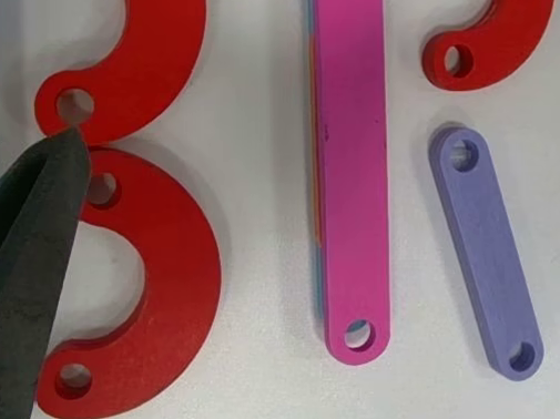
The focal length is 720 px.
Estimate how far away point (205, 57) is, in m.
0.196
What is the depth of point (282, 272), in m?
0.210
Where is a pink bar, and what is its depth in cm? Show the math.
Position in the image: (348, 77)
Endpoints: (315, 134), (385, 132)
Size in the image = sqrt((385 - 315)^2 + (134 - 132)^2) = 70 px
Actual size: about 2.1 cm
Distance = focal length * actual size / size in the image = 720 * 2.1 / 70 = 21.6 cm
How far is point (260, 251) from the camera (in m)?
0.207
